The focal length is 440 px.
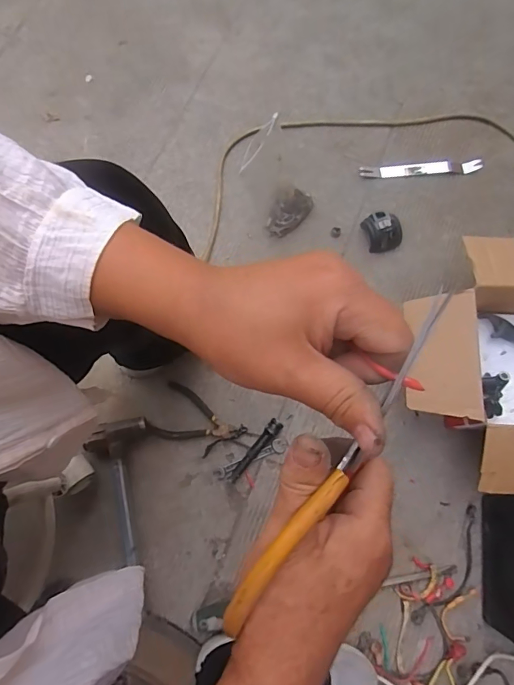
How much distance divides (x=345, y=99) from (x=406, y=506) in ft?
2.751

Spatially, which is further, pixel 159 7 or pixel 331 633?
pixel 159 7

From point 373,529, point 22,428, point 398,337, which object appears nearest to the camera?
point 398,337

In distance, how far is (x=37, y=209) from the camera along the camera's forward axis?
226mm

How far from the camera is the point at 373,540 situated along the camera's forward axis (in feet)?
0.723

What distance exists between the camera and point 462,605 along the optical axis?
70.0 cm

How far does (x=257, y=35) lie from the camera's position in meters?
0.995

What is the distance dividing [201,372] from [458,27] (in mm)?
992

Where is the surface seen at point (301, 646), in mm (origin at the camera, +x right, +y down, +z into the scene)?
(21, 141, 205)

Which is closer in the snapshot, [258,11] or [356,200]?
[356,200]

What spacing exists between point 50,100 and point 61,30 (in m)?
0.183

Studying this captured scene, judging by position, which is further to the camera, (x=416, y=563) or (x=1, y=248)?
(x=416, y=563)

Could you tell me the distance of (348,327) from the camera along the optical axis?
20.0 cm

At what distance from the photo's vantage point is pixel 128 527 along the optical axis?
687 millimetres

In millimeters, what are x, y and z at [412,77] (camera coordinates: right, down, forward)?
(345, -586, 963)

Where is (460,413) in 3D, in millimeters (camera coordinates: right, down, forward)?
(302, 105, 650)

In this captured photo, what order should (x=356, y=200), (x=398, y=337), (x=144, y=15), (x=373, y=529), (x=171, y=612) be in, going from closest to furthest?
(x=398, y=337) < (x=373, y=529) < (x=171, y=612) < (x=356, y=200) < (x=144, y=15)

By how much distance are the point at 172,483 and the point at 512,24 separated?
1.254 metres

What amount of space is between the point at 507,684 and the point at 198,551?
20.32 inches

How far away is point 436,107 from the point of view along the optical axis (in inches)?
37.21

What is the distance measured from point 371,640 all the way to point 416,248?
2.233 feet

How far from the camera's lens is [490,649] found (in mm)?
690

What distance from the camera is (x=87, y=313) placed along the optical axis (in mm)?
245
